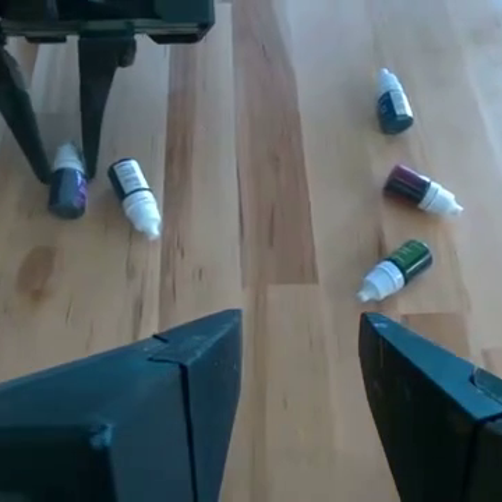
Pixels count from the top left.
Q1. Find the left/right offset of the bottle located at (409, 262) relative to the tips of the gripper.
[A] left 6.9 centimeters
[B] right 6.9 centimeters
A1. [B]

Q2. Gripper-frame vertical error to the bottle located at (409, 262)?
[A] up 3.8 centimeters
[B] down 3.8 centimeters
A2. [B]

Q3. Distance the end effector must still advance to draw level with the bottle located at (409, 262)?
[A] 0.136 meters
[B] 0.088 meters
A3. [A]

